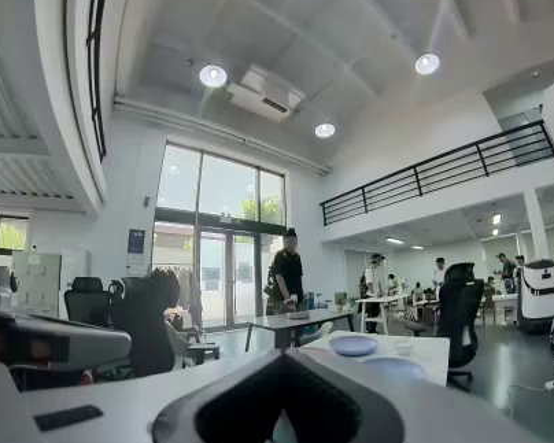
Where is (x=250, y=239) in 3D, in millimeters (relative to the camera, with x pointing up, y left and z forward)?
(-464, 708, 5453)

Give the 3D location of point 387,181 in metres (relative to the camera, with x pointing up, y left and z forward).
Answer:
(1.103, -2.863, 5.064)

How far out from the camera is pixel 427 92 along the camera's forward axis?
13.967 feet

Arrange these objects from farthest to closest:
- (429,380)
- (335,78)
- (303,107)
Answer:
(303,107), (335,78), (429,380)

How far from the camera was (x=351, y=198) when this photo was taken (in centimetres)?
594.7

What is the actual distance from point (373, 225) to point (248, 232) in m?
3.232

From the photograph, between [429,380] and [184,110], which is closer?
[429,380]

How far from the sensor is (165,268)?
394.3cm

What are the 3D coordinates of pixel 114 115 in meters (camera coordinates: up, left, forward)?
(2.477, 3.610, 3.856)

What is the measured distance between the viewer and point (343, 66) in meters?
4.408

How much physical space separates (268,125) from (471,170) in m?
5.333

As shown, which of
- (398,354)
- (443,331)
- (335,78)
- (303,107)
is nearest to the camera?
(398,354)

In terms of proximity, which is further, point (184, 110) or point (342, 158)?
point (342, 158)

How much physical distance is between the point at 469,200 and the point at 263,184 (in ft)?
16.929

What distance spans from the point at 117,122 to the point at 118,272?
324.4 cm

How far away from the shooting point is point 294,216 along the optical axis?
20.166 ft

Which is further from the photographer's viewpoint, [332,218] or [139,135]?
[332,218]

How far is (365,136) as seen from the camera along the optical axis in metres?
5.837

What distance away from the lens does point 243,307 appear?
4.778 m

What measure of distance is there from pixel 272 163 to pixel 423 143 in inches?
159.95

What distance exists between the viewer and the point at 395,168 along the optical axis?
491.4cm

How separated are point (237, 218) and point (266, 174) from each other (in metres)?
1.871

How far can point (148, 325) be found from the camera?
1.121 m
